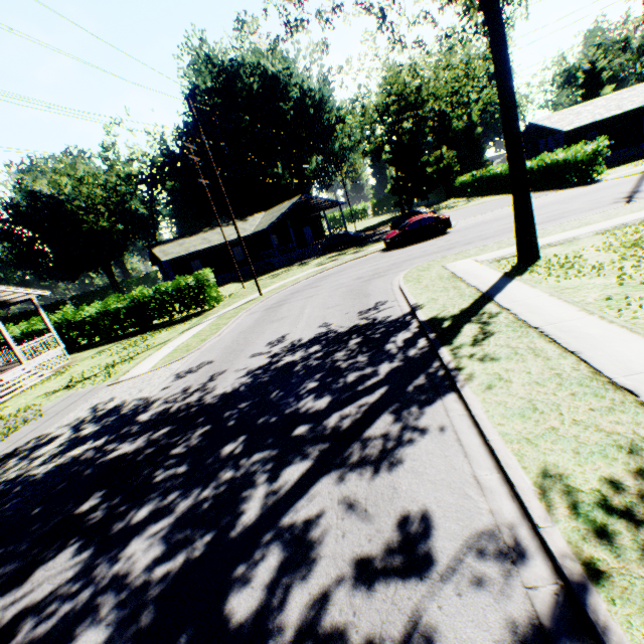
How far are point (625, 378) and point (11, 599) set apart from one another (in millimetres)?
9619

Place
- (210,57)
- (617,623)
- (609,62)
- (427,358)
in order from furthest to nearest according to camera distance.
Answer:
(609,62) > (210,57) > (427,358) > (617,623)

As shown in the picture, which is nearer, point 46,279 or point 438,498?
point 438,498

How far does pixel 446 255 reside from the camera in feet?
54.0

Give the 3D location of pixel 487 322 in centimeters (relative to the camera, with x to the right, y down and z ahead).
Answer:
(414, 1, 805)

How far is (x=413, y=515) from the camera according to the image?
4008mm

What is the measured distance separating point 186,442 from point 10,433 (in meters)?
9.00

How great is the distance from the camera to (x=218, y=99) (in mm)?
43156

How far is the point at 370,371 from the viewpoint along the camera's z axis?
7723 mm

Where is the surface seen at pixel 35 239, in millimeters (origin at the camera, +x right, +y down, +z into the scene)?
(-48148, -13793, 54156)

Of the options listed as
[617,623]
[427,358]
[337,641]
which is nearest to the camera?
[617,623]

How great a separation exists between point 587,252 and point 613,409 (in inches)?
351

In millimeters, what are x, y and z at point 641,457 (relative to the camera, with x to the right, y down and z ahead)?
(3684, 1561, 3713)

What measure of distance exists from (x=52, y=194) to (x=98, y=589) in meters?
69.1

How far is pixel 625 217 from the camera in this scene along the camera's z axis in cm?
1302

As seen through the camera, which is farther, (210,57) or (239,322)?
(210,57)

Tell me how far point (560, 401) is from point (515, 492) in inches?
72.7

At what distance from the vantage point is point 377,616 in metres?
3.14

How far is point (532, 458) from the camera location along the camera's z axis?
4.12 metres

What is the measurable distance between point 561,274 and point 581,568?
9.22 metres

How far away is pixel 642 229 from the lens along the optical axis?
37.0ft

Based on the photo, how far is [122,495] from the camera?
6.10m

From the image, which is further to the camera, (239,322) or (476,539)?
(239,322)
